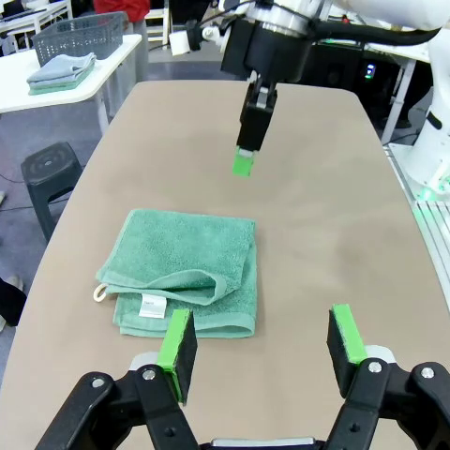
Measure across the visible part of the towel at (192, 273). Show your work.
Actual span ≈ 20.9 cm
Opposite edges: (97, 272), (255, 274)
Apparent span = √((255 − 97)² + (274 − 272)²) = 158 px
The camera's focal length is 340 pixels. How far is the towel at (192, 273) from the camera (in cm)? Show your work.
Distance = focal length × actual span / apparent span = 340 × 20.9 / 158 = 45.0 cm
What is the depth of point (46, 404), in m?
0.305
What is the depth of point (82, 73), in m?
0.834
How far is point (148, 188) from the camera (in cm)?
54.9
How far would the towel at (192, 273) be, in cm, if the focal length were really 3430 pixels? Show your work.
Distance = focal length × actual span / apparent span = 3430 × 20.9 / 158 = 453.7 cm
